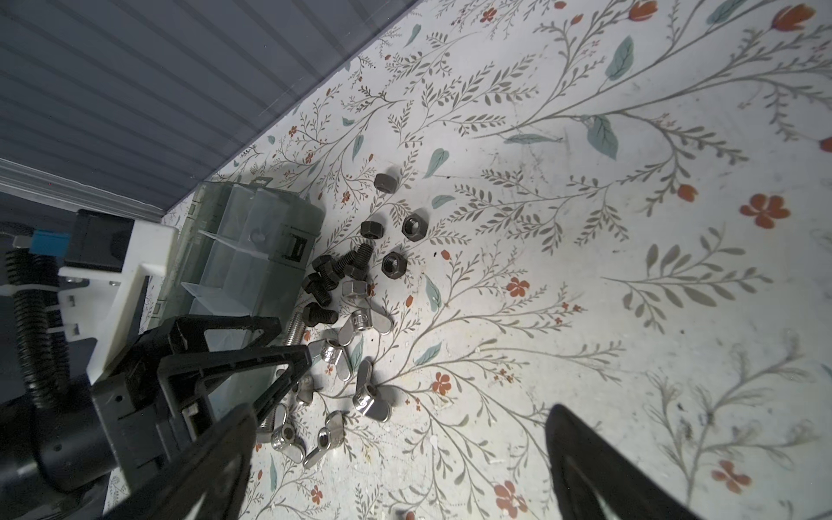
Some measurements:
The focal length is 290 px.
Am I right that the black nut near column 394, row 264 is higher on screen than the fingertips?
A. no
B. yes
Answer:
B
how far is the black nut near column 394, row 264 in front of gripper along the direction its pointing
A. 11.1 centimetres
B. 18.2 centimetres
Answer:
B
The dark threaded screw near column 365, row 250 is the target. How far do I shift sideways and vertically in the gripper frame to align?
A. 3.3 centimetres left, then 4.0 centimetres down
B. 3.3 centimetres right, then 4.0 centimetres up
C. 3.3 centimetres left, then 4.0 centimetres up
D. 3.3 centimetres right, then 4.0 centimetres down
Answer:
A
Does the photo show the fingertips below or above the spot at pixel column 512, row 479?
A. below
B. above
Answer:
B
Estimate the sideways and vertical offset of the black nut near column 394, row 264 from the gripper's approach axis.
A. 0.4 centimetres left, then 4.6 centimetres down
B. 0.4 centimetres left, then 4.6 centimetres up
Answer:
A
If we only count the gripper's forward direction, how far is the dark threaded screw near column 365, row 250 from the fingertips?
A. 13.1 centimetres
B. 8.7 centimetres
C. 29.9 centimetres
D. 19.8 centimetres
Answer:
D
